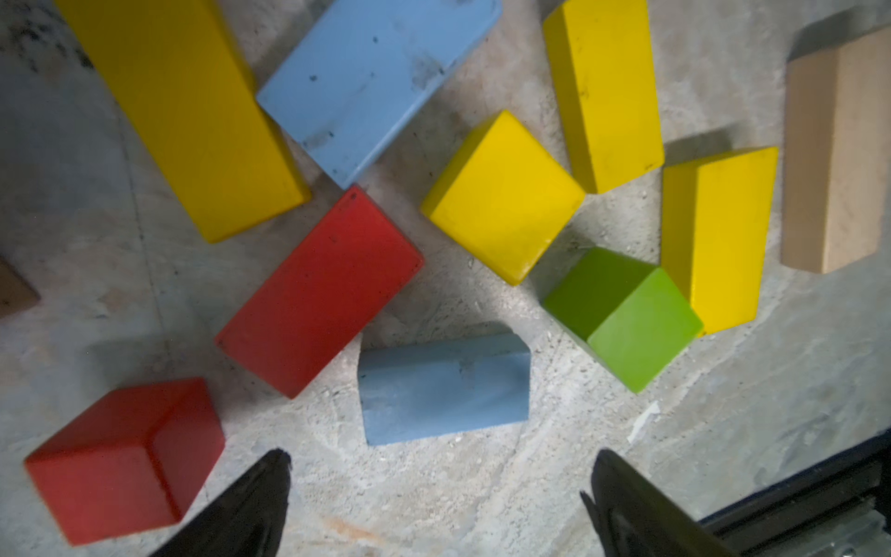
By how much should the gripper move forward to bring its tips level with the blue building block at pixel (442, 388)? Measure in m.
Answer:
0.020
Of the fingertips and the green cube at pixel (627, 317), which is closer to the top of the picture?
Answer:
The green cube at pixel (627, 317)
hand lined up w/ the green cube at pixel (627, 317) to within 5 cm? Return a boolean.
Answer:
False
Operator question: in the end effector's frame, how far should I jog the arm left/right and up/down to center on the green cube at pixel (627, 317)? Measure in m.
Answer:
right by 0.057, up by 0.036
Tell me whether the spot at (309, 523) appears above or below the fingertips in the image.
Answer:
Below
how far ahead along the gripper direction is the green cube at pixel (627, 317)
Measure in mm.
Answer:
18
